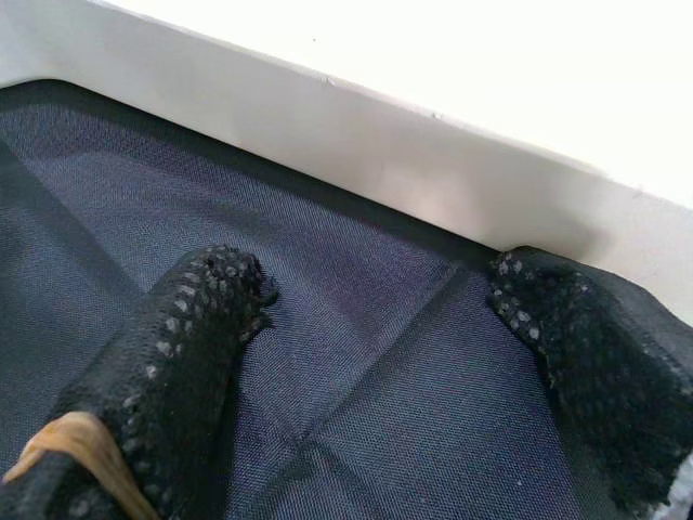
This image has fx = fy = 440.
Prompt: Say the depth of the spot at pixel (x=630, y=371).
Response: ~6.1 centimetres

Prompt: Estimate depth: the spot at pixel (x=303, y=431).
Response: ~8.5 centimetres

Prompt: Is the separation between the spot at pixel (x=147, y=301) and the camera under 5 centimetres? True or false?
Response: False

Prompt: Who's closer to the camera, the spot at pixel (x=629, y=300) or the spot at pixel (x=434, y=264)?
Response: The spot at pixel (x=629, y=300)

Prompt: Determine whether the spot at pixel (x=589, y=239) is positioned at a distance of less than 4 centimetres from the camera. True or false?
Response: False

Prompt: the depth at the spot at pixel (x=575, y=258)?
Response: ~8.5 centimetres

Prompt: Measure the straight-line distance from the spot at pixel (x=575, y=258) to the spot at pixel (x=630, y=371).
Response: ~2.9 centimetres

